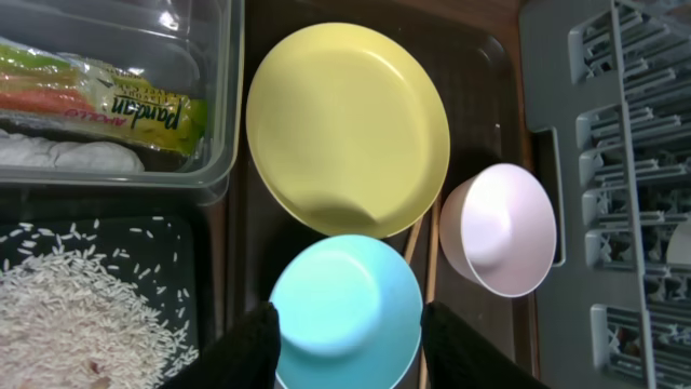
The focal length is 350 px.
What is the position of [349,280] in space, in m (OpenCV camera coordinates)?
(0.001, 0.070, 0.289)

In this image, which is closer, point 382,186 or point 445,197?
point 382,186

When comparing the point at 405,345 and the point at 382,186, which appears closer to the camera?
the point at 405,345

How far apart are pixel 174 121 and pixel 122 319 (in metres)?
0.14

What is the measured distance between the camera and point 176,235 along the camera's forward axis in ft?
0.81

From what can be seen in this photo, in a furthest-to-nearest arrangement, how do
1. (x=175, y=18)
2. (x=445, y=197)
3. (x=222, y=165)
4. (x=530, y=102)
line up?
(x=530, y=102)
(x=445, y=197)
(x=175, y=18)
(x=222, y=165)

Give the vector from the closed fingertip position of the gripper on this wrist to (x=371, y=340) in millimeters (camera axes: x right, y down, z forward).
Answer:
(21, 86, 193)

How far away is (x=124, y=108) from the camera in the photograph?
9.10 inches

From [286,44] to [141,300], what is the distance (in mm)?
212

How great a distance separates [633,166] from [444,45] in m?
0.21

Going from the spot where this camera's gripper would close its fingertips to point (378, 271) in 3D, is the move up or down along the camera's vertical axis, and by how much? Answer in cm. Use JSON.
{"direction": "down", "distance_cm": 2.8}

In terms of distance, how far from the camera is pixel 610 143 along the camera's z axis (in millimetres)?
333

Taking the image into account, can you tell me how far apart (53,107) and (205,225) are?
0.380 ft

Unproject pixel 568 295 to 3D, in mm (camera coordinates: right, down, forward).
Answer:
(225, 102, 355)

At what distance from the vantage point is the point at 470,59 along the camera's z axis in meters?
0.38

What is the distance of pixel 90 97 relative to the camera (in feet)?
0.73

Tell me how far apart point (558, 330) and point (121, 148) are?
16.67 inches

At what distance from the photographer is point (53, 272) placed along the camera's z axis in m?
0.21

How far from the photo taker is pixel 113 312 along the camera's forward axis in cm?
22.4

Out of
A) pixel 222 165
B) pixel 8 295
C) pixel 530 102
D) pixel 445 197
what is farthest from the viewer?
pixel 530 102

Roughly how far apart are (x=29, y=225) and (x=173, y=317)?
103mm

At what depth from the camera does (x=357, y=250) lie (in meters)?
0.27

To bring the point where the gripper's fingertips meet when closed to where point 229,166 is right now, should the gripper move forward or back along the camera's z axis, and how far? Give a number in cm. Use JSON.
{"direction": "forward", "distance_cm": 7.5}

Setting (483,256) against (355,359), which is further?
(483,256)

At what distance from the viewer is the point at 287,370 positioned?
247mm

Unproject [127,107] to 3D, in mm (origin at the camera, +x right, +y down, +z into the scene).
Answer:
(-147, -59, 232)

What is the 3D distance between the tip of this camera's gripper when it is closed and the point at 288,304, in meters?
0.19
